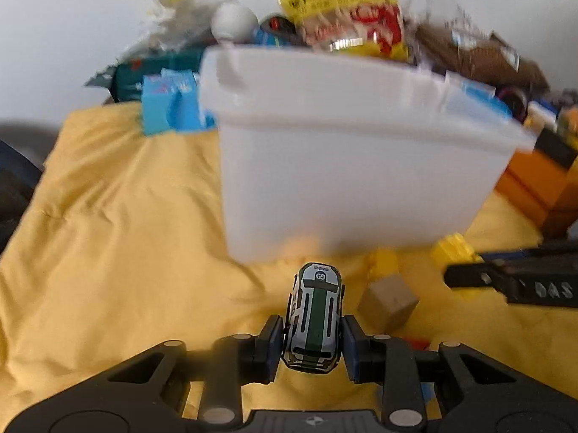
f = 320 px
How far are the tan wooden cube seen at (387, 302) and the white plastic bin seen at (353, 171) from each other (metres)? 0.087 m
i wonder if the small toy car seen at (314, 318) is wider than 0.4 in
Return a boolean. True
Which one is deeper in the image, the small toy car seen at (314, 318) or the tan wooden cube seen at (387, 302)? The tan wooden cube
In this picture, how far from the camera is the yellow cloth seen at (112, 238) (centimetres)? 22.1 cm
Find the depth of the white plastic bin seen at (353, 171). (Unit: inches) 7.6 in
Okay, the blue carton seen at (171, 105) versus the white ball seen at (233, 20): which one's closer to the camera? The blue carton
